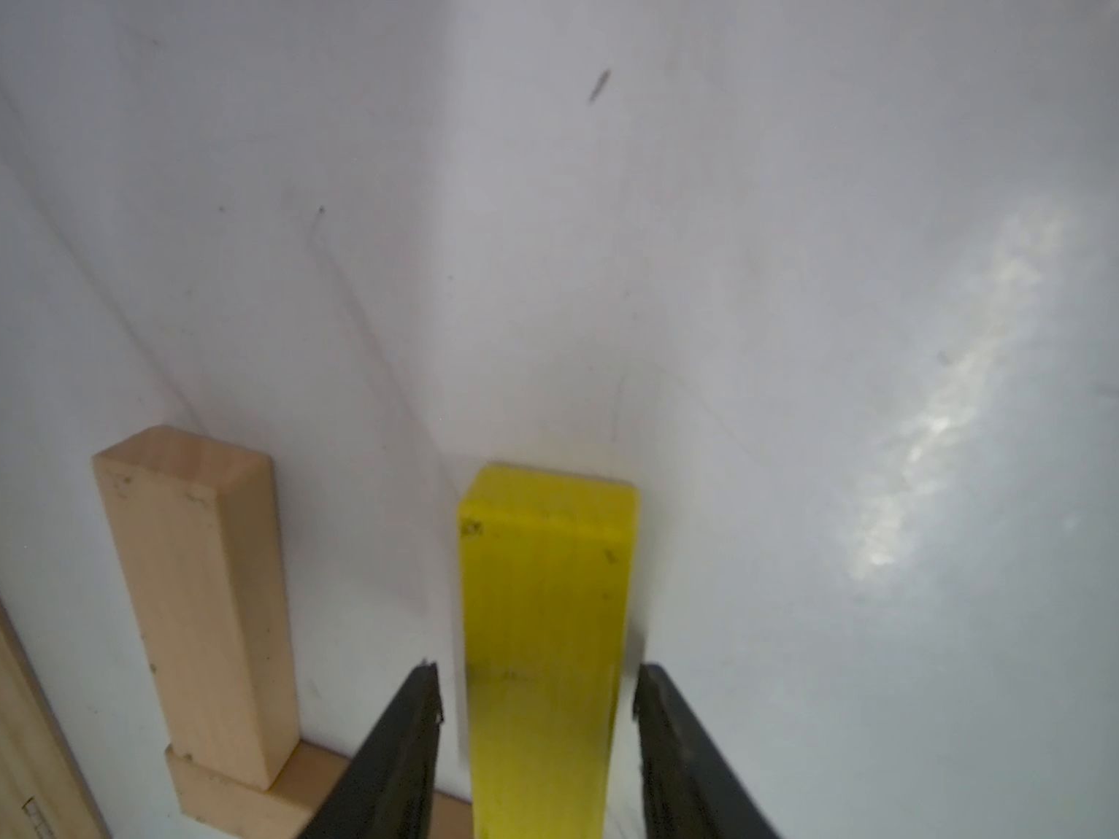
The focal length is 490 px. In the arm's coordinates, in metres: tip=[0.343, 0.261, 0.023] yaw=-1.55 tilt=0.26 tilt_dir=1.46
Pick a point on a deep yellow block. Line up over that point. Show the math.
Deep yellow block: at (547, 527)
Where the gripper would land: (536, 698)
Offset right in the picture ≈ 0.002 m
Offset up in the picture ≈ 0.039 m
Picture right, in the arm's axes = (cos(yaw), sin(yaw)) = (cos(-1.55), sin(-1.55)) = (0.021, -1.000)
Picture up, in the arm's axes = (-sin(yaw), cos(yaw)) = (1.000, 0.021)
Move = offset right × picture right + offset up × picture up = 0.002 × (0.021, -1.000) + 0.039 × (1.000, 0.021) = (0.039, -0.001) m
New position = tip + move = (0.343, 0.261) + (0.039, -0.001) = (0.382, 0.260) m
Length of the move = √(0.039² + (-0.001)²) = 0.039 m
Lined up before the move (within 0.02 m)? 0.039 ≥ 0.02, so no
